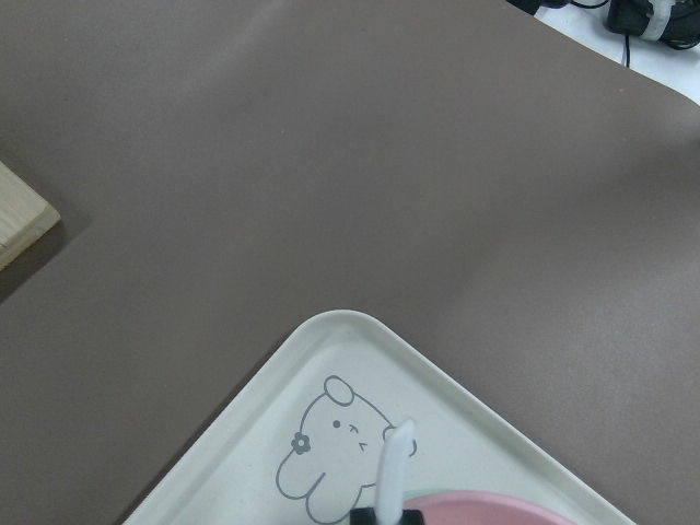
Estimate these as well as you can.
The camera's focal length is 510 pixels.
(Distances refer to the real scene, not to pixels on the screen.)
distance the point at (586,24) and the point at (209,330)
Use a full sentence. Measured point to point, the point at (586,24) and the point at (209,330) are 52.4 centimeters apart.
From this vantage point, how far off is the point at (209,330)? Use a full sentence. The point at (209,330) lies at roughly 28.3 centimeters from the camera.
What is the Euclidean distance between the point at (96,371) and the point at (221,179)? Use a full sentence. The actual distance between the point at (96,371) and the point at (221,179) is close to 13.3 centimeters.
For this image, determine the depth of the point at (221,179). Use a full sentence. In this image, the depth of the point at (221,179) is roughly 32.1 centimeters.
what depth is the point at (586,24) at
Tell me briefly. The depth of the point at (586,24) is 55.3 centimeters.
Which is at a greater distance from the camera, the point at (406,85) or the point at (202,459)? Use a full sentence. Comparing how far the point at (406,85) and the point at (202,459) are from the camera, the farther is the point at (406,85).
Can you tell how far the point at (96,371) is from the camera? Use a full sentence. The point at (96,371) lies at roughly 27.0 centimeters from the camera.
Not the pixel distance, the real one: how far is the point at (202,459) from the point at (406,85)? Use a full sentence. The vector from the point at (202,459) to the point at (406,85) has a length of 27.4 centimeters.
